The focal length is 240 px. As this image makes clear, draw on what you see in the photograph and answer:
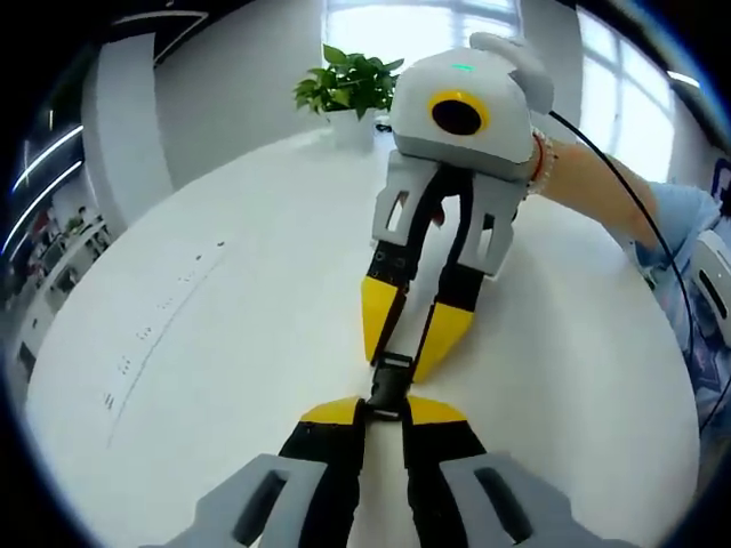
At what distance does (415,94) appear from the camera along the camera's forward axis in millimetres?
81

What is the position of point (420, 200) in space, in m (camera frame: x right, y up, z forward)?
(0.023, 0.044, 0.118)

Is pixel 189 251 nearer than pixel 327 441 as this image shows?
No

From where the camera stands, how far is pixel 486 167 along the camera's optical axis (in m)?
0.097

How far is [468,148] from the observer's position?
8.7 centimetres

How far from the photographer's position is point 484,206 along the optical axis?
108 mm

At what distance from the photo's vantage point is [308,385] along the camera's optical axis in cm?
12.6

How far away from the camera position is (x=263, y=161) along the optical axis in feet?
2.071

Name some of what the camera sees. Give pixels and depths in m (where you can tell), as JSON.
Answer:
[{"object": "window", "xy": [417, 29]}, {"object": "table", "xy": [229, 331], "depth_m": 0.153}]

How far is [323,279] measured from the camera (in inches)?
7.61

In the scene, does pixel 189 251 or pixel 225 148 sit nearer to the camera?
pixel 189 251

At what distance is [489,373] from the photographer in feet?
0.412

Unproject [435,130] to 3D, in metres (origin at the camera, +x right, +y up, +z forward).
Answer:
(0.026, 0.067, 0.087)

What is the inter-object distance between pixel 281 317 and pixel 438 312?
11.0 cm

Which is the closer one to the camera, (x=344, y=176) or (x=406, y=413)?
(x=406, y=413)

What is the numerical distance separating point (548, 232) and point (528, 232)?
0.133 feet

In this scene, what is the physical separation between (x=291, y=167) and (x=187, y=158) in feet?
2.826

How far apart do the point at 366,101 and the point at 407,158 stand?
2.010 ft
